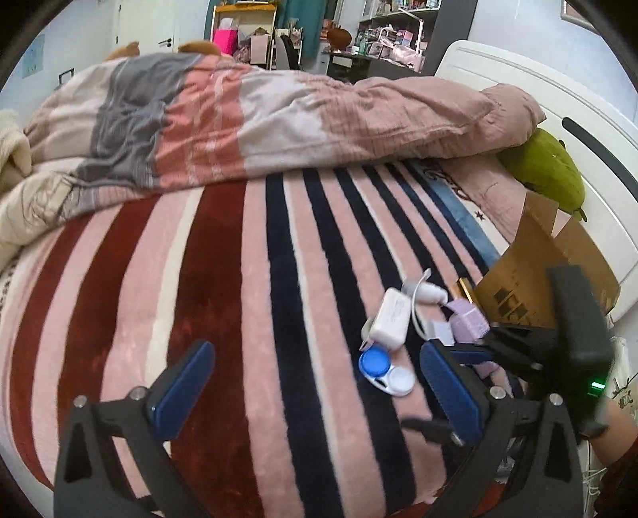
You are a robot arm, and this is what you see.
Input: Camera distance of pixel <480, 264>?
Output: 0.361 m
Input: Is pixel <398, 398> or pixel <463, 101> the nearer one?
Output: pixel <398, 398>
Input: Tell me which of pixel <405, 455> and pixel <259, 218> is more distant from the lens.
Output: pixel <259, 218>
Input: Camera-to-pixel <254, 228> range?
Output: 0.322 m
